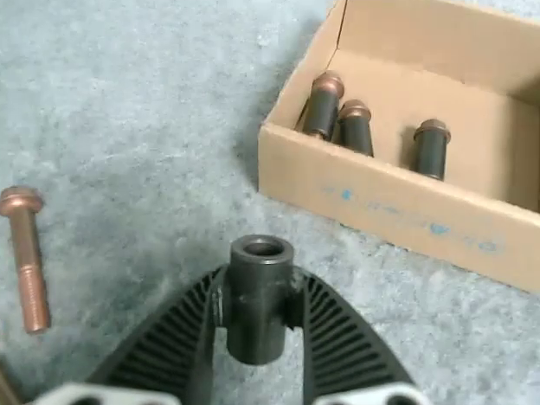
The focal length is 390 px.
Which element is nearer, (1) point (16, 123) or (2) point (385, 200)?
(2) point (385, 200)

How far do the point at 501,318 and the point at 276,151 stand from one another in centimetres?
13.0

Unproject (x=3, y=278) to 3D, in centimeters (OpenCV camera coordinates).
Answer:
(-12.2, 3.5, 18.3)

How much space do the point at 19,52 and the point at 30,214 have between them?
14.2cm

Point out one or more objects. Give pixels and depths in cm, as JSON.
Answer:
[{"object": "open cardboard box", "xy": [383, 211], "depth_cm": 18.2}, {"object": "black cylindrical sleeve", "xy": [258, 310], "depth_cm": 11.5}]

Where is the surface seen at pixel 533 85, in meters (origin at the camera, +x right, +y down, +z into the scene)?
(0.174, -0.077, 0.253)

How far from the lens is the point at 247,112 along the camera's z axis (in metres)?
0.248

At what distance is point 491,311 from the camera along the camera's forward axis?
18.2 cm

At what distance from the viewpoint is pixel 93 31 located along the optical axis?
286 mm

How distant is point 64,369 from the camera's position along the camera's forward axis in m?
0.163

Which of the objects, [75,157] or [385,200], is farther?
[75,157]

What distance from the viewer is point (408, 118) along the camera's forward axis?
249 mm

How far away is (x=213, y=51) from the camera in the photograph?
28.0 centimetres

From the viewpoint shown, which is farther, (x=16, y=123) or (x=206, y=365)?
(x=16, y=123)

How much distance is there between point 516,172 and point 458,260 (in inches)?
3.18

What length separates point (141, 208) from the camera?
0.206 meters

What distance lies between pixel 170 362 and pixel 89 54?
0.252 meters

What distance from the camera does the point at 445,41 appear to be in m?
0.254
